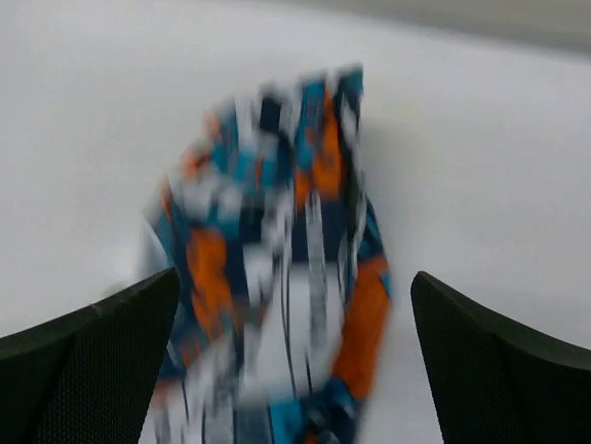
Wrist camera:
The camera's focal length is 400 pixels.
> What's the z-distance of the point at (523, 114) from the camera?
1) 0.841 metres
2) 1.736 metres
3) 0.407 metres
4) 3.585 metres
3
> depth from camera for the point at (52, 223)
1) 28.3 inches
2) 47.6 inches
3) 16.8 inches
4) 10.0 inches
3
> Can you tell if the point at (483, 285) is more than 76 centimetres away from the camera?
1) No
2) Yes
1
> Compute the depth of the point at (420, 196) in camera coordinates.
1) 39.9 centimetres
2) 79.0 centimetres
1
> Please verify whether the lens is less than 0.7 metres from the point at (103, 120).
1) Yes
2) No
1
